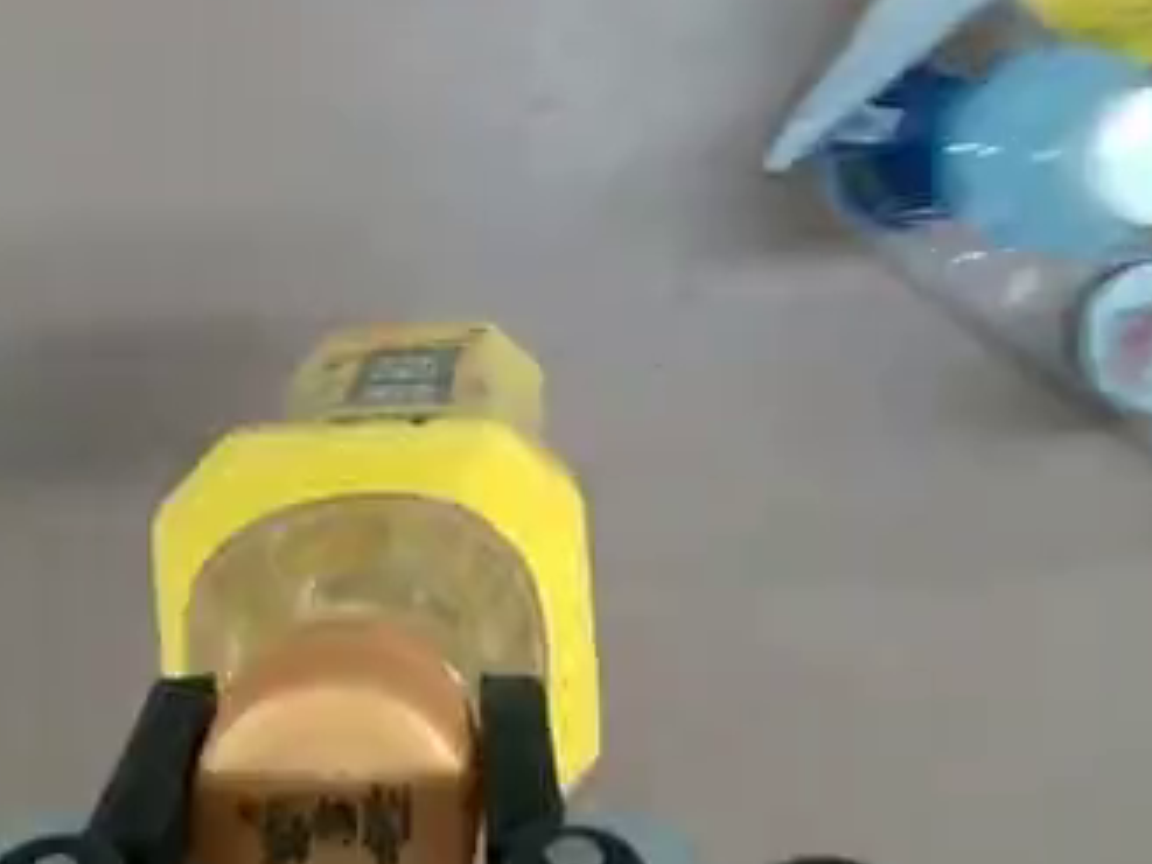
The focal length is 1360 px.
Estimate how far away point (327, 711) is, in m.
0.132
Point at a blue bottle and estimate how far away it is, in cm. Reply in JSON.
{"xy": [1062, 155], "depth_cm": 40.1}
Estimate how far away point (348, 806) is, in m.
0.132
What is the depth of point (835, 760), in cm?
62.8
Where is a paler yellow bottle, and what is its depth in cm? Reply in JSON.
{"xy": [369, 550], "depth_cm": 16.9}
